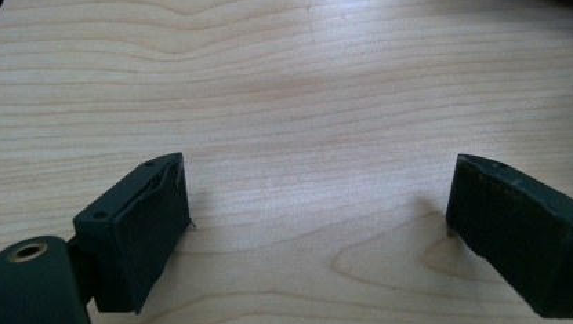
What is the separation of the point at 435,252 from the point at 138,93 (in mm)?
128

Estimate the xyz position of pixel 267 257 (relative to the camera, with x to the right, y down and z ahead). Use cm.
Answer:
(-0.6, 3.1, 9.7)

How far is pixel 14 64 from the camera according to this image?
13.2 cm

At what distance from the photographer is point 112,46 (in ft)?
0.449

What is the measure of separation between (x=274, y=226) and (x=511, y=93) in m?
0.116

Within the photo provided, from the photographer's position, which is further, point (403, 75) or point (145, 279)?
point (403, 75)

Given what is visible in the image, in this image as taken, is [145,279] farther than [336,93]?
No

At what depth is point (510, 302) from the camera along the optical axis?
3.60 inches

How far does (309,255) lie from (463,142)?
0.245 feet

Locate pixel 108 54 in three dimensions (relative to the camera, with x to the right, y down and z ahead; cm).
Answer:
(-8.1, -4.9, 13.5)

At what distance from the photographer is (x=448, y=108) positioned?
124 millimetres

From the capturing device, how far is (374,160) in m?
0.112

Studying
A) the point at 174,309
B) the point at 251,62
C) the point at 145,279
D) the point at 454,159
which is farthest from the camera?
the point at 251,62

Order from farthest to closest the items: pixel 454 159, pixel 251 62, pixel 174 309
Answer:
pixel 251 62, pixel 454 159, pixel 174 309

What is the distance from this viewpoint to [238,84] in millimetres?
128

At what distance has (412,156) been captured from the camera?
0.113 m

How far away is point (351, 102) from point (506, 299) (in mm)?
85

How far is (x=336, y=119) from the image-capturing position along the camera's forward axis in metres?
0.120

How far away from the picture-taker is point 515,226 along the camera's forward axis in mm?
67

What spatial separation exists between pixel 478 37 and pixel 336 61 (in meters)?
0.071

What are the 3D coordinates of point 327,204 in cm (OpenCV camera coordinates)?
(1.4, 1.5, 10.5)
